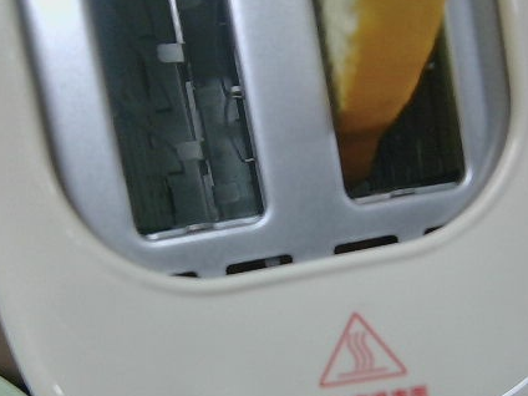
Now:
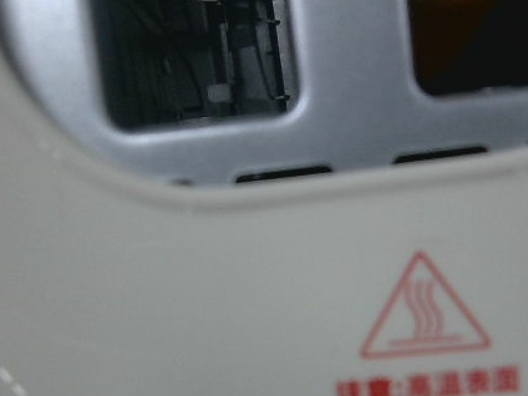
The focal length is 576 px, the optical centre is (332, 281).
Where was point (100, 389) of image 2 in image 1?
out of view
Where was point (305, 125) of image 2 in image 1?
[272, 228]
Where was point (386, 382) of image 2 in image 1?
out of view
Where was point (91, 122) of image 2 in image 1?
[122, 234]
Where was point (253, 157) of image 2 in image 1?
[237, 252]
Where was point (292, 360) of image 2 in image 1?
[272, 392]
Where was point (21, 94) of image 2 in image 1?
[74, 220]
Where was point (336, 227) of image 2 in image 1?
[298, 299]
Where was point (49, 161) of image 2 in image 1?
[96, 266]
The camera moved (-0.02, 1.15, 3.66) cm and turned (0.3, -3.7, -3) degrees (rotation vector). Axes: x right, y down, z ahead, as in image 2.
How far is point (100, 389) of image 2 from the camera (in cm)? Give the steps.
Same point in image 1: out of view, so can't triangulate
Depth by eye ≈ 8.0 cm
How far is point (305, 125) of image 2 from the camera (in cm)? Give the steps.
Same point in image 1: (272, 228)
Lens distortion: small
With the camera's turn undone = (272, 228) rotated by (-0.3, 3.7, 3) degrees = (312, 229)
Shift in y = 229 − 125 = 104 px
Pixels from centre = 229 − 281 = -52 px
Depth = (focal length × move down − pixels from centre × move ahead) ÷ shift = (576 × 1.15 − (-52) × 3.66) ÷ 104 = (662.4 − (-190.32)) ÷ 104 = 852.72 ÷ 104 = 8.2 cm
